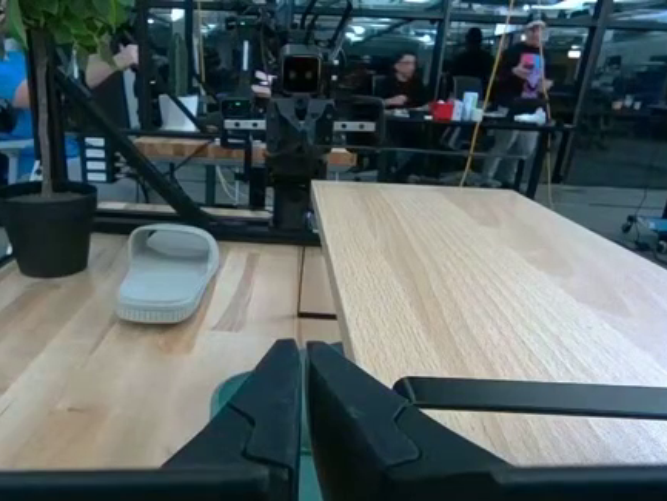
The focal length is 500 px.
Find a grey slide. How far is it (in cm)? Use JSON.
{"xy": [173, 253], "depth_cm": 62.6}
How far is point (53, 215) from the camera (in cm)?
56.9
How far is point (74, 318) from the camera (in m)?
0.513
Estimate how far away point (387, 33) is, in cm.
438.4
